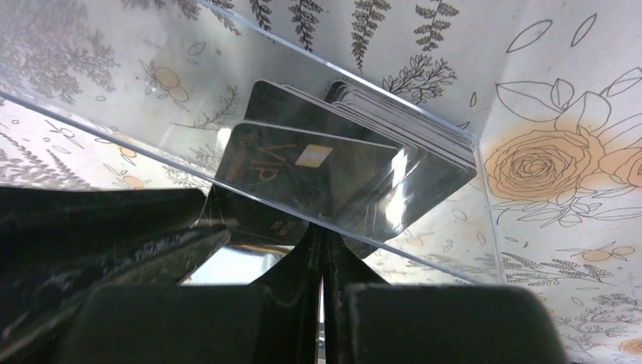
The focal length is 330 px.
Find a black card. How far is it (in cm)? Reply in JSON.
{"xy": [301, 168], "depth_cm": 11.3}
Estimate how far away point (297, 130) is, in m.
0.11
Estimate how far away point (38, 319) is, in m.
0.06
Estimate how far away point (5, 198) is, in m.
0.08
